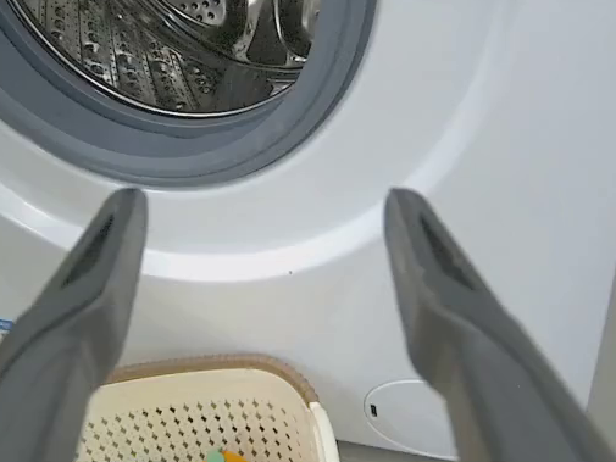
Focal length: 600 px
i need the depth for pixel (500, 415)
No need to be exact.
Approximately 7cm
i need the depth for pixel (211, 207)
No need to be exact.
Approximately 45cm
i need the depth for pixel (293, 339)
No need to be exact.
Approximately 49cm
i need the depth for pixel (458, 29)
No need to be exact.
Approximately 32cm
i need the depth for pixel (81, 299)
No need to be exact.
Approximately 8cm
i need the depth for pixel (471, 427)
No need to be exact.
Approximately 8cm
